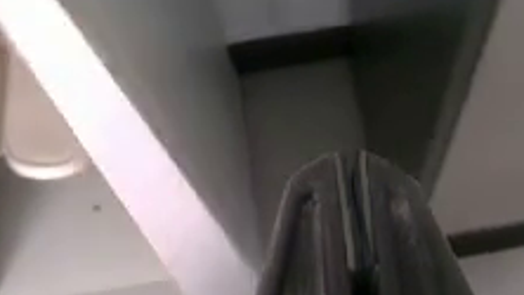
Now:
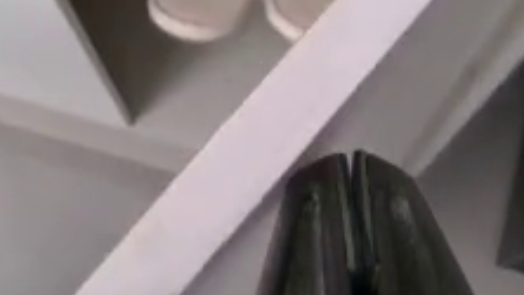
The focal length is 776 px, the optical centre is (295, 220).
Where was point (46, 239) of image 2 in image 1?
out of view
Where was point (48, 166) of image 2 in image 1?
out of view
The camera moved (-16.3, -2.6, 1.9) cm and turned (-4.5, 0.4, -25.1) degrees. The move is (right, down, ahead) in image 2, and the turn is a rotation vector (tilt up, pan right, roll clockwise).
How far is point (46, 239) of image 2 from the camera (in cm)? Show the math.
Same point in image 1: out of view, so can't triangulate
Depth by eye ≈ 103.0 cm
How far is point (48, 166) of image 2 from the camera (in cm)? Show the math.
Same point in image 1: out of view, so can't triangulate
Depth by eye ≈ 105.6 cm
